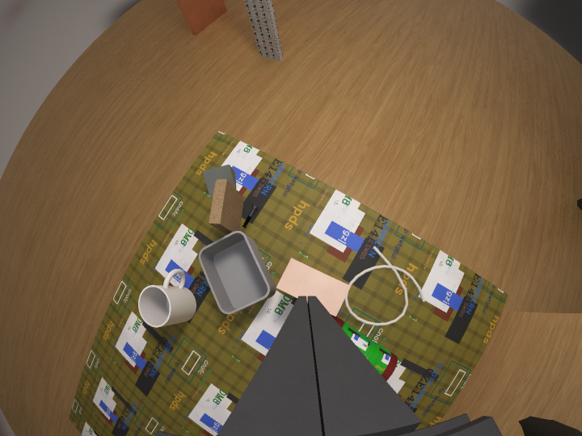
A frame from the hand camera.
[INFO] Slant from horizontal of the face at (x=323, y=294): 0 deg
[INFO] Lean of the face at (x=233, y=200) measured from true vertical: 0 deg
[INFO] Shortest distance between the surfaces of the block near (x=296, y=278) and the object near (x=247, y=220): 0.116 m
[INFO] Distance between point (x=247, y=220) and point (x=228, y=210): 0.064 m
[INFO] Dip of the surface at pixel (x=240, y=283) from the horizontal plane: 0 deg
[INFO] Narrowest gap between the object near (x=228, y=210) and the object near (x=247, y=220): 0.005 m
